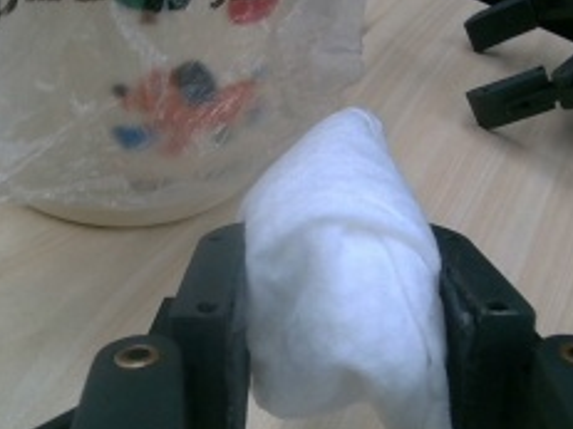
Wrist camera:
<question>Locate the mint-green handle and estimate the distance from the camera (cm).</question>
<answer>This image doesn't seem to have a mint-green handle in it.</answer>
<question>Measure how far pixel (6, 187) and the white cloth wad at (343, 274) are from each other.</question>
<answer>roughly 10.4cm</answer>
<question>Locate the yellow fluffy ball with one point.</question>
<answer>I'd need a view that shows the yellow fluffy ball, and this one doesn't.</answer>
